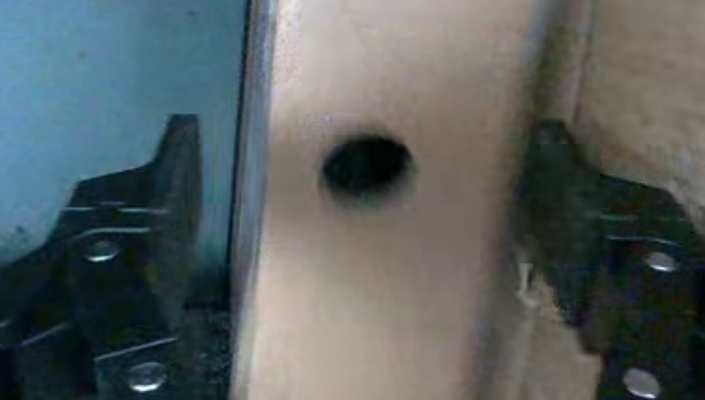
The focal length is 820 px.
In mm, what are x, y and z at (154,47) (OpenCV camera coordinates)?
(-65, -50, 261)

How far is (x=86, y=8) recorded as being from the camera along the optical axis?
25.3cm

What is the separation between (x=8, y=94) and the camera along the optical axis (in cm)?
26.0

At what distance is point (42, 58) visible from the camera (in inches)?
10.12

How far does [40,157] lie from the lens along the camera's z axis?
0.270 meters

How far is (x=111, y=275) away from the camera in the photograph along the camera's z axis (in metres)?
0.107

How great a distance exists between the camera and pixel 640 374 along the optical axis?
94 mm

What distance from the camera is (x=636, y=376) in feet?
0.308

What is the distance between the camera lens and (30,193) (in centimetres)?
27.5

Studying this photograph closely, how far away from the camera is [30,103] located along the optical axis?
263mm
